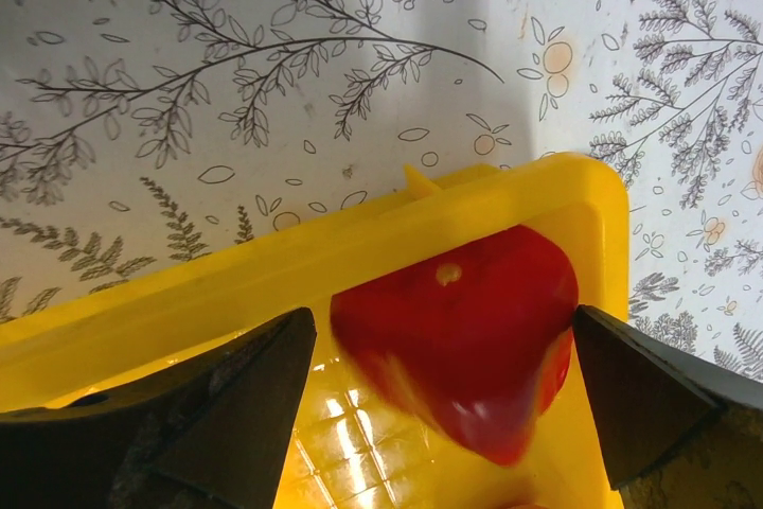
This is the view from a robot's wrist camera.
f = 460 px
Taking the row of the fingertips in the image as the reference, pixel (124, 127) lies above it.
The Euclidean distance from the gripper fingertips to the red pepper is 2.6 cm.
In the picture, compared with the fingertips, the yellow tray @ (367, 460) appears lower.
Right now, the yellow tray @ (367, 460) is 11.2 cm from the gripper tips.
